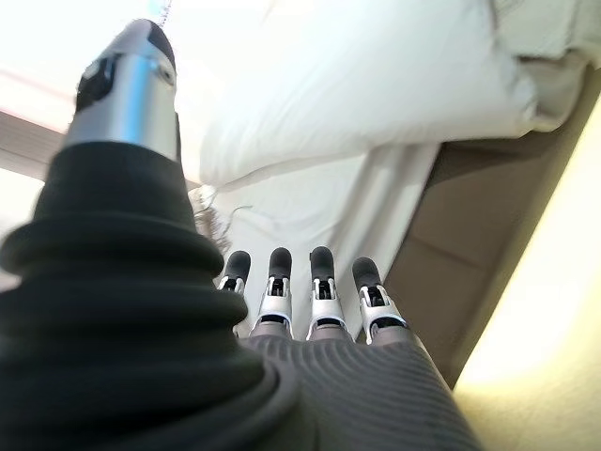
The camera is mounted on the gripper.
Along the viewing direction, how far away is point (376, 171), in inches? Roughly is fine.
21 inches
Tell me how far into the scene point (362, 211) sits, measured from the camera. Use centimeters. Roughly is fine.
55 centimeters
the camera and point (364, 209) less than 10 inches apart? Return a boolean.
false
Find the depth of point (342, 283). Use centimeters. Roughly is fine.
58 centimeters
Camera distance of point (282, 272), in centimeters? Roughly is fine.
15 centimeters
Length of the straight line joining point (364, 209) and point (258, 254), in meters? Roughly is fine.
0.35 meters
